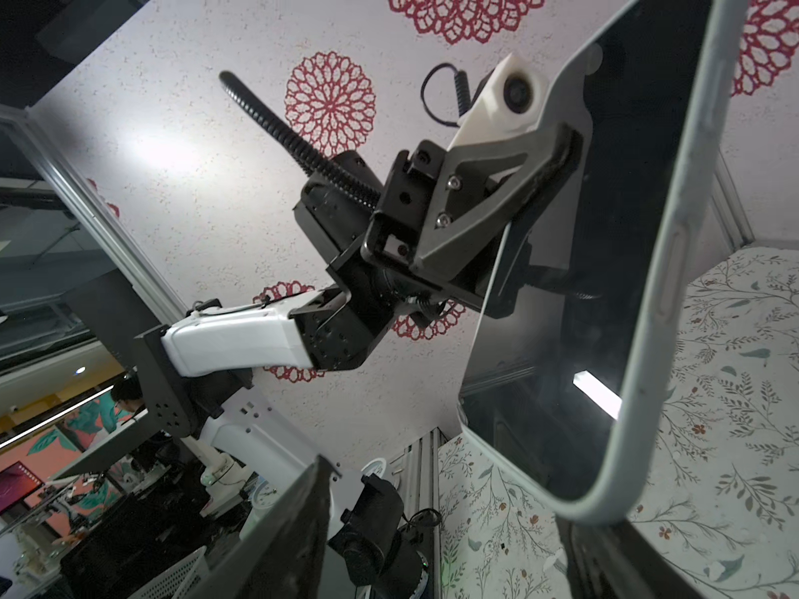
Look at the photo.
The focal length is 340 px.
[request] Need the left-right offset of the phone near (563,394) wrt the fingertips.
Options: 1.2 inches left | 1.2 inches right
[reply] 1.2 inches right
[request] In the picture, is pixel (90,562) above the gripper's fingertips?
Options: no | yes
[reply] no
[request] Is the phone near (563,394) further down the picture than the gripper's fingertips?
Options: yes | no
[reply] no
